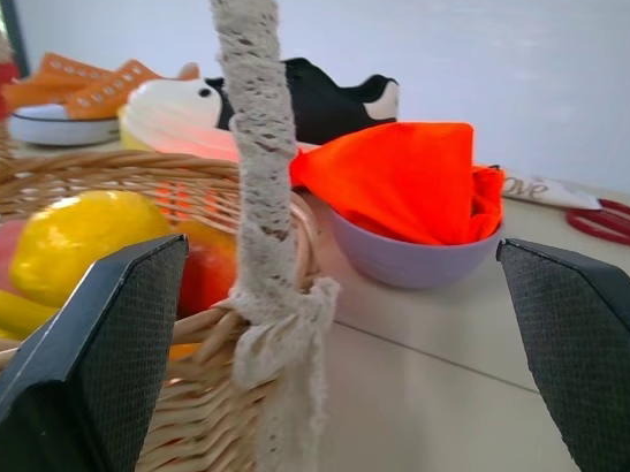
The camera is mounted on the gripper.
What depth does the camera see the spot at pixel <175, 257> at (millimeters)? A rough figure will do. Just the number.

97

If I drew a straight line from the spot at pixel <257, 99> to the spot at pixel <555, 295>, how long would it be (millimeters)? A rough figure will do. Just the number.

90

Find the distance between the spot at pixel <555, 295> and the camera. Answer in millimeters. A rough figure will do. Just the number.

82

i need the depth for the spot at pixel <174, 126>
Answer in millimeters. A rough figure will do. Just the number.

411

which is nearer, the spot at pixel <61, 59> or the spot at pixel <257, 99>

spot at pixel <257, 99>

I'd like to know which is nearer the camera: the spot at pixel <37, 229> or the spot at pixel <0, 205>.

spot at pixel <37, 229>

